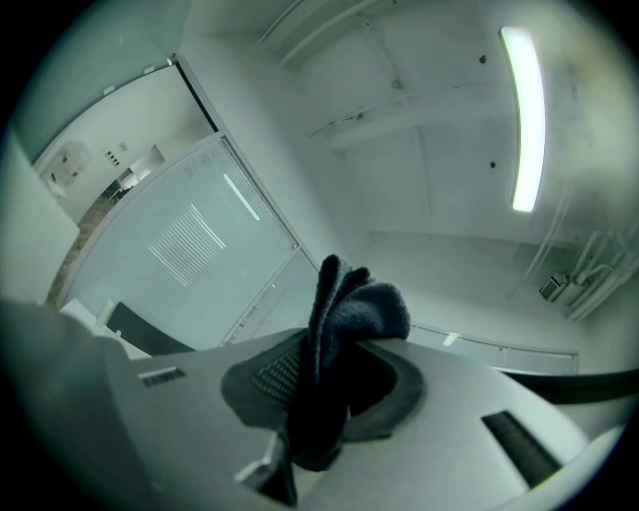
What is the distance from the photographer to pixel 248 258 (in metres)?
1.229

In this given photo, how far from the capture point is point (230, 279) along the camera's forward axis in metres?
1.125

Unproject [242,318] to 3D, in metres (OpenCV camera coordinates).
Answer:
(-0.762, 0.569, 1.212)

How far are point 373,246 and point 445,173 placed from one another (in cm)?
159.4

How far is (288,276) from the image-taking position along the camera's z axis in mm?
1549

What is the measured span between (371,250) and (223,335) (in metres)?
2.435

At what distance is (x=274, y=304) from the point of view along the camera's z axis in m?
1.450

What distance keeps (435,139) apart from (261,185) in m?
1.836

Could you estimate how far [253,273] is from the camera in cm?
127.4

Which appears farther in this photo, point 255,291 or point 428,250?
point 428,250

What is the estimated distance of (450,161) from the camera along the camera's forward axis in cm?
120.8

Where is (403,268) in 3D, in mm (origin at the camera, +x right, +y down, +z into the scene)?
(1157, 187, 2091)

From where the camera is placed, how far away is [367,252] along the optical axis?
2.627m

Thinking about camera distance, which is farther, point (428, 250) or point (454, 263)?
point (428, 250)

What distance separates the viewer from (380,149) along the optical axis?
5.062 feet

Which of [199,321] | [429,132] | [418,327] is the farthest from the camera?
[418,327]

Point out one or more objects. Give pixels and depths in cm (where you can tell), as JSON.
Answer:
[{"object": "ceiling light", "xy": [525, 120]}, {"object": "cloth", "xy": [344, 318], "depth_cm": 8.5}]

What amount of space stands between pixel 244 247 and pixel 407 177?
6.598 feet
